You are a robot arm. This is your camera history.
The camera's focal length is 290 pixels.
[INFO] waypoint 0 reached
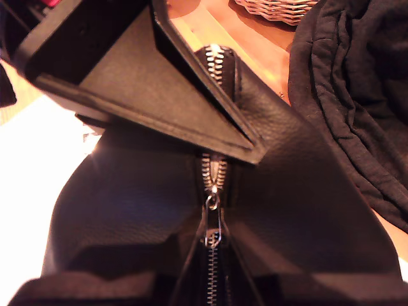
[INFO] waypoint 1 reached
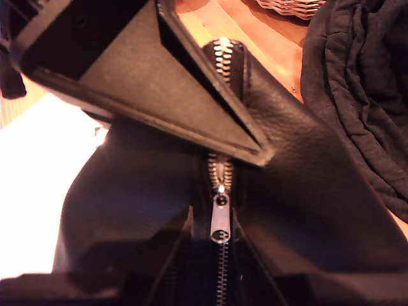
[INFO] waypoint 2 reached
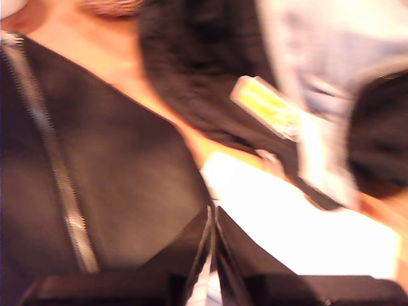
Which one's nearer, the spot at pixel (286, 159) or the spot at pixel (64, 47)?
the spot at pixel (286, 159)
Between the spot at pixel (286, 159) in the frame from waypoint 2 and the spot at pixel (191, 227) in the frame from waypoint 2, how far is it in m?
0.234 meters
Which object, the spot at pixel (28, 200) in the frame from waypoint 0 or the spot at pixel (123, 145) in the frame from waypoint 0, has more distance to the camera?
the spot at pixel (28, 200) in the frame from waypoint 0
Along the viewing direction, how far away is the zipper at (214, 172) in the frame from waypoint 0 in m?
0.111 meters
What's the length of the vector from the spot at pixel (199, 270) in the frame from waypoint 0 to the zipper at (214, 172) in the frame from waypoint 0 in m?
0.036 meters
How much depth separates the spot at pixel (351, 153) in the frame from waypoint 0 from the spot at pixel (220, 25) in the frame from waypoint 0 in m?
0.139 meters
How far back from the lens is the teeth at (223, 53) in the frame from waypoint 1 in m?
0.110 meters
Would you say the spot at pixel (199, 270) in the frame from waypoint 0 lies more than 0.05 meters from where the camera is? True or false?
true
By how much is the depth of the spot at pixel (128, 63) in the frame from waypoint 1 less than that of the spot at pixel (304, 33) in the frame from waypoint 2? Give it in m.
0.224 meters
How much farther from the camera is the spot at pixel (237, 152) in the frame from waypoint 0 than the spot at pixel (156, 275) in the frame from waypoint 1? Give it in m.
0.032 meters
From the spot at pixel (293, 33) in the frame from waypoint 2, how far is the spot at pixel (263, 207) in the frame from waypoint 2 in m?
0.201 meters
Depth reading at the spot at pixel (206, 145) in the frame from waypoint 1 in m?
0.102 meters
